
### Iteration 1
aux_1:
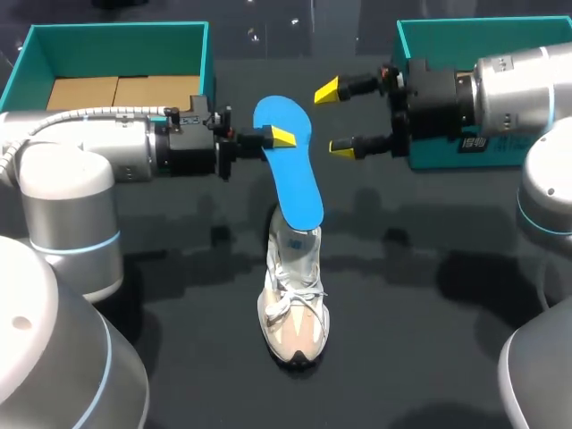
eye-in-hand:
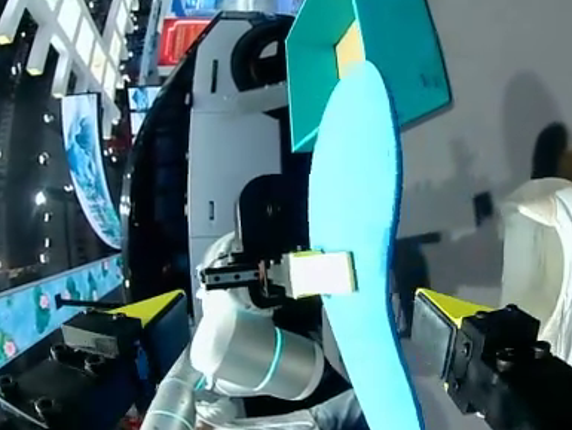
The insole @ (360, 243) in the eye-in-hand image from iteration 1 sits 0.5 ft from the camera.
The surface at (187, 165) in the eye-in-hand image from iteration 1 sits 8.6 ft from the camera.

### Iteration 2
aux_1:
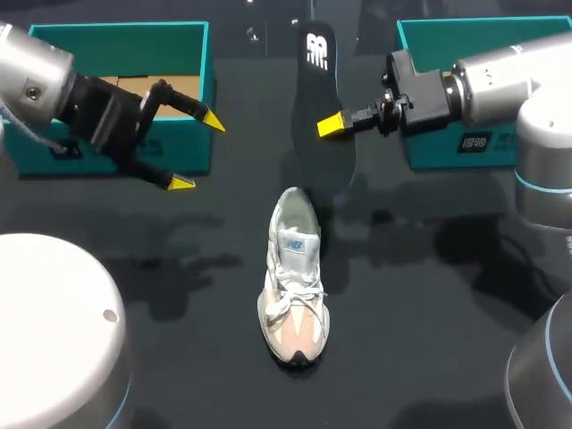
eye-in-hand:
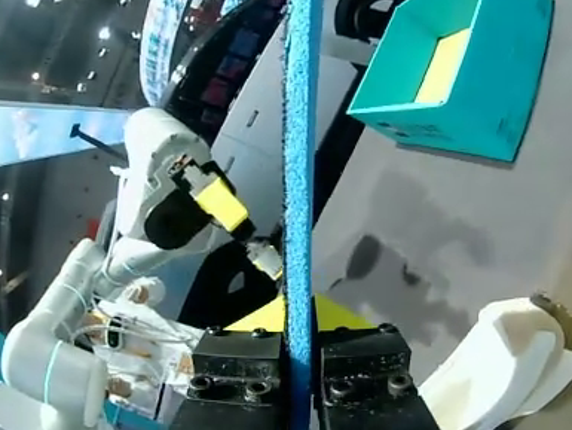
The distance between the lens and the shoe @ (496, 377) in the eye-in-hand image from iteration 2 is 0.6 ft.
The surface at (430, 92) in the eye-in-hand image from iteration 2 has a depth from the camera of 1.9 ft.
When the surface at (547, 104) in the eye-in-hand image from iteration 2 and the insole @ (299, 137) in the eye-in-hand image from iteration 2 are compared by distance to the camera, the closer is the insole @ (299, 137) in the eye-in-hand image from iteration 2.
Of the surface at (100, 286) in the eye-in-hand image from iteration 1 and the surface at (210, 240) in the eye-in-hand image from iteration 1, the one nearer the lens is the surface at (210, 240) in the eye-in-hand image from iteration 1.
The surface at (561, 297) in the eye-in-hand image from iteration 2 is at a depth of 0.7 ft.
